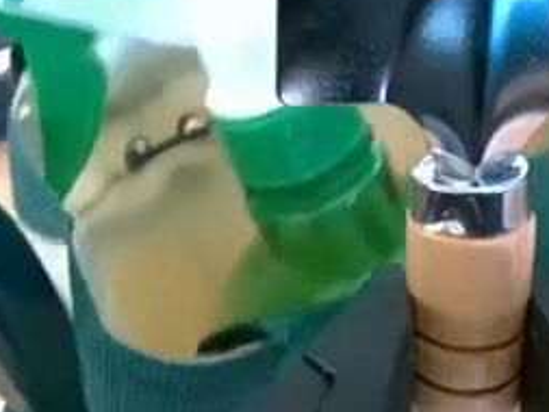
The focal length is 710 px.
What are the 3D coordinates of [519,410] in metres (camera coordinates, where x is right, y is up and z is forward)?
(0.035, -0.029, 0.096)

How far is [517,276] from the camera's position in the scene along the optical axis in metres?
0.086

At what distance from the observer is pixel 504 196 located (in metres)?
0.082

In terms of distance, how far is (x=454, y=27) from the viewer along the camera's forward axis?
77mm

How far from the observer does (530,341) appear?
8.9 cm

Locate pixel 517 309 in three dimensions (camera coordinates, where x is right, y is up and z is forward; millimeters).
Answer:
(32, -13, 88)

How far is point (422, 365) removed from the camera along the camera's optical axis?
0.307 ft

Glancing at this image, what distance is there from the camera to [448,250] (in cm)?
8.5

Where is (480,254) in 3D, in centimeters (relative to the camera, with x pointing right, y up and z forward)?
(2.5, -0.6, 8.4)

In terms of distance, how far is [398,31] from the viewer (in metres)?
0.079

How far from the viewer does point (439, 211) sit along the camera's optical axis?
0.278 ft

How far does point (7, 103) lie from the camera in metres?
0.514
